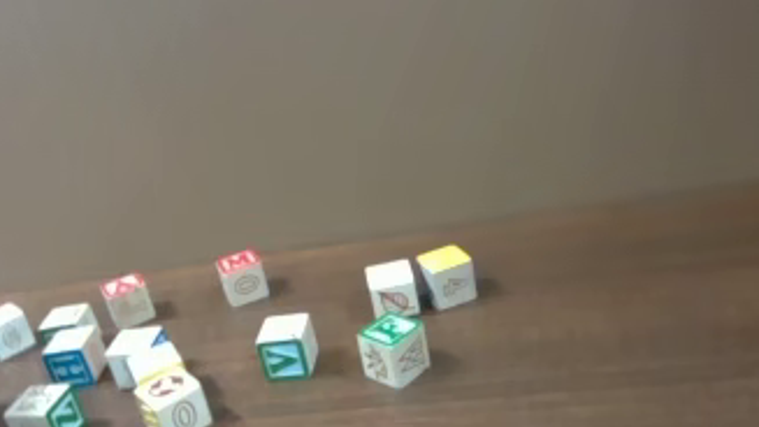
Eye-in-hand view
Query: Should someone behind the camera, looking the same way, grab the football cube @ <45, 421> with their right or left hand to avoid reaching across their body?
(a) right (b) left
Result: b
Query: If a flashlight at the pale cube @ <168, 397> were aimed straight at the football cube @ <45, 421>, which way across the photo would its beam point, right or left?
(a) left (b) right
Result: a
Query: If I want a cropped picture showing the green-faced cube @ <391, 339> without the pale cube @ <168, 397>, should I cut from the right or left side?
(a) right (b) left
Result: b
